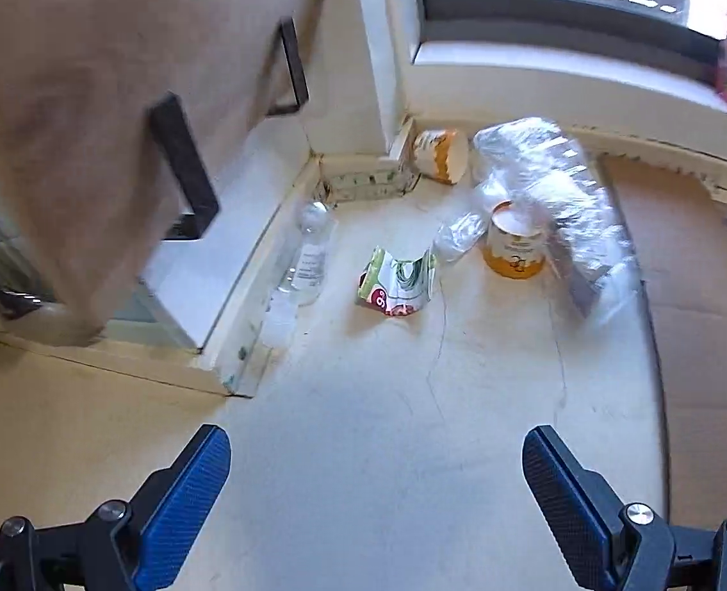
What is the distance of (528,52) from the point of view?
1.359 ft

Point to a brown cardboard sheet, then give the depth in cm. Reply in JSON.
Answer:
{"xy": [694, 325], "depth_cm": 25.2}

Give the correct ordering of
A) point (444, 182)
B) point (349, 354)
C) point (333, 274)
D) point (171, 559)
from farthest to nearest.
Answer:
1. point (444, 182)
2. point (333, 274)
3. point (349, 354)
4. point (171, 559)

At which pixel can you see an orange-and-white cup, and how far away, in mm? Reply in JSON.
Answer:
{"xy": [515, 249], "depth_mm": 306}

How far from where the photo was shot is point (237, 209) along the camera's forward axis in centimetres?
31.0

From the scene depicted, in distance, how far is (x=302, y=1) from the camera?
243 millimetres

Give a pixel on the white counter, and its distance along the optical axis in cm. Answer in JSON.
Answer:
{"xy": [374, 466], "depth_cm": 24.5}

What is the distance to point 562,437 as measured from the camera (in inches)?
9.17

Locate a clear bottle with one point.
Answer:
[310, 261]

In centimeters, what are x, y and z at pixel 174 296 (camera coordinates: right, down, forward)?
(-12.9, -0.1, 24.8)

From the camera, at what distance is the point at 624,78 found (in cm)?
35.5

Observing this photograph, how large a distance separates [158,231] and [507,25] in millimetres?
521

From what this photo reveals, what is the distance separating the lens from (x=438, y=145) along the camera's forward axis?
392 millimetres

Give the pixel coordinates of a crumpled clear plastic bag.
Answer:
(560, 204)

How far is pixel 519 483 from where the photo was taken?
21.9cm

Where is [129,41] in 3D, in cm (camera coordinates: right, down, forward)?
(-8.8, -9.7, 10.7)

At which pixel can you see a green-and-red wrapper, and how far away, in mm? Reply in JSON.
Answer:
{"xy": [396, 290], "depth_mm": 334}

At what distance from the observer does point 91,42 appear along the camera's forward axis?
0.089 metres

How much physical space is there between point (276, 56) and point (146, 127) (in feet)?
0.495

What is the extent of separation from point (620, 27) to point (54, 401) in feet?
2.882

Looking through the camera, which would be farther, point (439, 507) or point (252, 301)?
point (252, 301)

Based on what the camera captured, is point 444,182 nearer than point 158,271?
No

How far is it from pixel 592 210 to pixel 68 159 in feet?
1.109
